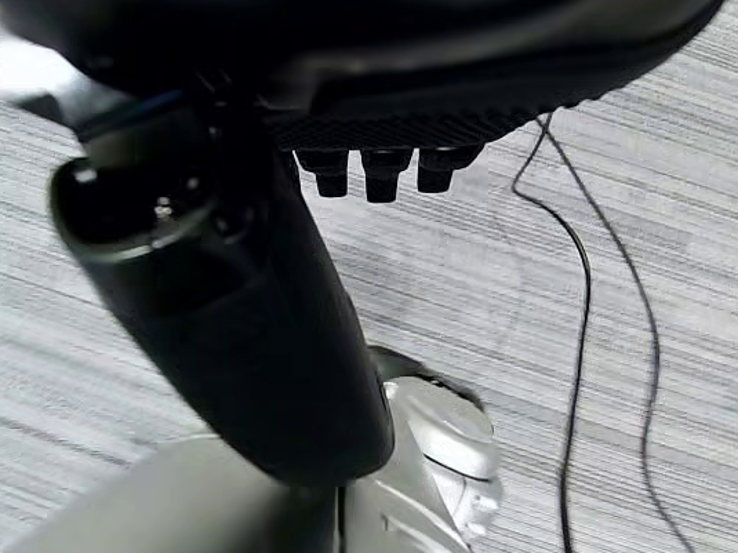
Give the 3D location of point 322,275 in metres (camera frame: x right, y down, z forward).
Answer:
(-0.008, 0.000, 0.067)

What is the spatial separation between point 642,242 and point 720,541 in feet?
1.453

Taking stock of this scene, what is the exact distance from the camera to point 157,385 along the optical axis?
62.7cm

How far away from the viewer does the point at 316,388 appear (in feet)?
0.225

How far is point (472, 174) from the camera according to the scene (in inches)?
26.05

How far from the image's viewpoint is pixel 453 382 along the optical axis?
618 mm

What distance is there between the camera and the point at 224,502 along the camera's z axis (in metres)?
0.080

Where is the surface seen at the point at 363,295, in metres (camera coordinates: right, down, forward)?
(-0.009, 0.030, 0.633)

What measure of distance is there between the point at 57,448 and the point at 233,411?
0.748 metres

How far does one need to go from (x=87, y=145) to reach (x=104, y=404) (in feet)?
2.343

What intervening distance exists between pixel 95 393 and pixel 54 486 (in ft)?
0.477

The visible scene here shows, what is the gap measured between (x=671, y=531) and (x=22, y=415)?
0.974 m

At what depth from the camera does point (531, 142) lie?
670mm

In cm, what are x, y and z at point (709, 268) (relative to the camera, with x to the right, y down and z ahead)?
(51.4, -1.2, 64.3)

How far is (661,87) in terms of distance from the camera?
2.247 ft

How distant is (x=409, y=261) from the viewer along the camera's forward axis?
64.1 cm

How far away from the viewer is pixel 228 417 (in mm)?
65

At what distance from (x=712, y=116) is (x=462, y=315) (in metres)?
0.513
